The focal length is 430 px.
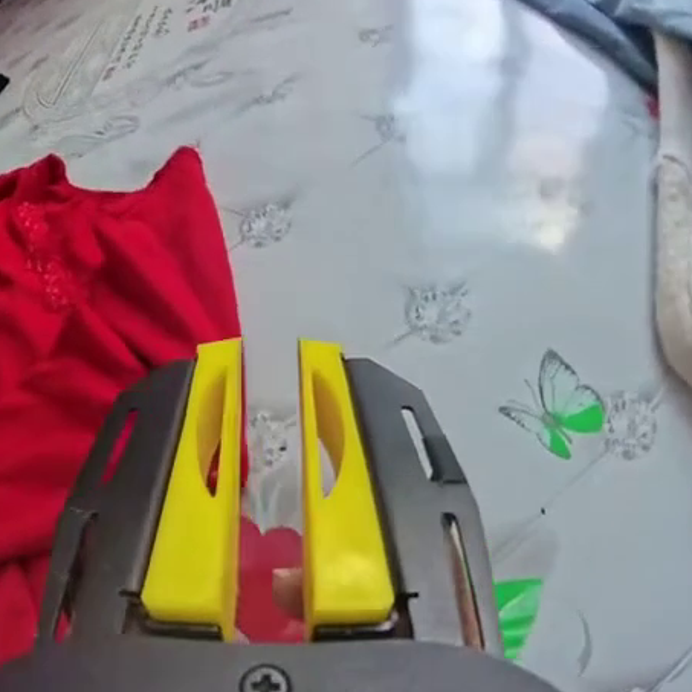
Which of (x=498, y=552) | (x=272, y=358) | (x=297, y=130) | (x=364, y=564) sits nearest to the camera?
(x=364, y=564)

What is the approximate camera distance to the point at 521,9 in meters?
0.352

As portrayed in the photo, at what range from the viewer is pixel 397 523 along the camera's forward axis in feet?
0.237

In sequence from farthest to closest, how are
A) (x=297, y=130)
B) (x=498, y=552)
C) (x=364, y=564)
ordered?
(x=297, y=130)
(x=498, y=552)
(x=364, y=564)

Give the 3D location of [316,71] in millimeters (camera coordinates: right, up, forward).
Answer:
(-16, 245, 341)

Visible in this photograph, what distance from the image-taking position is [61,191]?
32.0 cm

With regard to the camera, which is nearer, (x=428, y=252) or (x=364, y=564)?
(x=364, y=564)

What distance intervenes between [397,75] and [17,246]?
36.5 centimetres

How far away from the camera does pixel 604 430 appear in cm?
20.5

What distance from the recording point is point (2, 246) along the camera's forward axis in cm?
29.7

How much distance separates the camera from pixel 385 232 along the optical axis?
26.5 cm

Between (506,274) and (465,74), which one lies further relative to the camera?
(465,74)

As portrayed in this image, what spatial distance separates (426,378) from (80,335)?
215mm

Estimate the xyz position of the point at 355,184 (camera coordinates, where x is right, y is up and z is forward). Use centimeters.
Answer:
(0.9, 10.9, 28.3)

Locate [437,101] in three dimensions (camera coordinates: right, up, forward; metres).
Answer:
(0.078, 0.188, 0.306)

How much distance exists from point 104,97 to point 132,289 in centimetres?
31.2

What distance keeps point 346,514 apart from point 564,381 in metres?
0.186

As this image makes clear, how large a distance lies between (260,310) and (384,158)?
0.141 m

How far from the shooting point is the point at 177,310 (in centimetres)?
23.9

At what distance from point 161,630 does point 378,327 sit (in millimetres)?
201

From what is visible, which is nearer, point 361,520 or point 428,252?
point 361,520

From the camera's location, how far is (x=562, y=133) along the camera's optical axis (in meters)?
0.281

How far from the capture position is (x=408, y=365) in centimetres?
23.0
